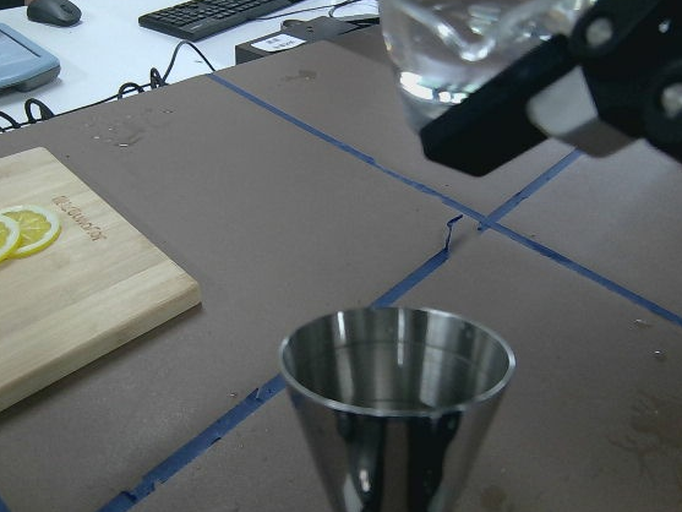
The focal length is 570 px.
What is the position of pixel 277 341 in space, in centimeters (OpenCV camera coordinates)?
(-4.1, 5.5, 37.1)

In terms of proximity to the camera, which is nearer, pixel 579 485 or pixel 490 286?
pixel 579 485

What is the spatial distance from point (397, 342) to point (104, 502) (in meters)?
0.212

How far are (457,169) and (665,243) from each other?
0.430 metres

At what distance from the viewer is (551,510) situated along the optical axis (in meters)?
0.295

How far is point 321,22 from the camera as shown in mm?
984

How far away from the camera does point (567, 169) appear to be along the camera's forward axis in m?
0.577

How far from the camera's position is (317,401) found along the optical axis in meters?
0.103

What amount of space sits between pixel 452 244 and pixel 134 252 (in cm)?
24.5

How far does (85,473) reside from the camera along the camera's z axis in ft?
0.959

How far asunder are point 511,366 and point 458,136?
5.2 centimetres

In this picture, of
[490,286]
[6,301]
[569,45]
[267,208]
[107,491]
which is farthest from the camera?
[267,208]

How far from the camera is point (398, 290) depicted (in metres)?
0.416

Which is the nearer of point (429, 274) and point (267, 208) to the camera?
point (429, 274)

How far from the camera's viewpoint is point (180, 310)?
38.0cm

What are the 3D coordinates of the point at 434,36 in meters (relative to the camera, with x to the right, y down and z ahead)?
(0.023, -0.053, 0.137)

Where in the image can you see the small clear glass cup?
(467, 20)

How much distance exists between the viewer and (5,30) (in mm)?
933

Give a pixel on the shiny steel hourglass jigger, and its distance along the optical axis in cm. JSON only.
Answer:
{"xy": [396, 401], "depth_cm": 14.9}
